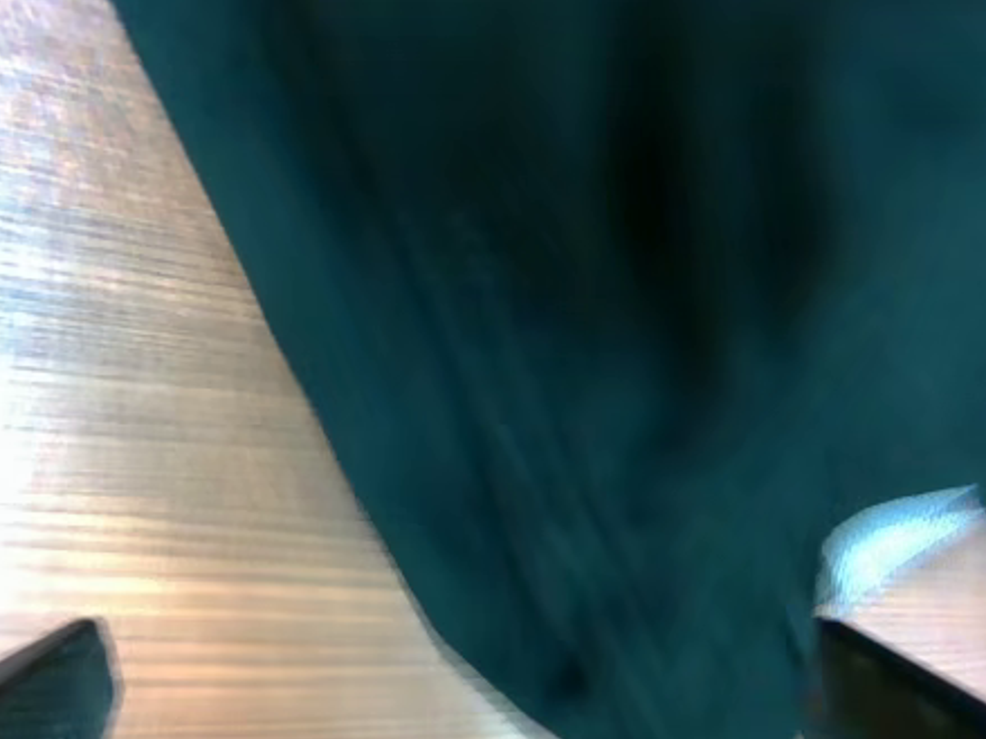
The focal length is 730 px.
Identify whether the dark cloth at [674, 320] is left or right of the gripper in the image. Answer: right
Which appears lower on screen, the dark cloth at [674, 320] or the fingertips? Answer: the fingertips
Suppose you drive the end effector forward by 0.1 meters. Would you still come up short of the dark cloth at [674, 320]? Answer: no
